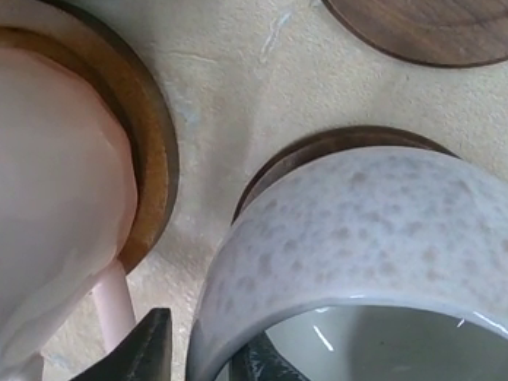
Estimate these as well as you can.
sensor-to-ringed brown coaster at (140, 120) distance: 182 millimeters
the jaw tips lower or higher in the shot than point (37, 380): higher
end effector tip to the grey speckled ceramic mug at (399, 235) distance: 63 millimeters
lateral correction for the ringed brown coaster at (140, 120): left: 21 millimeters
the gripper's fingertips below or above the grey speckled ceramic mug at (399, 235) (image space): below
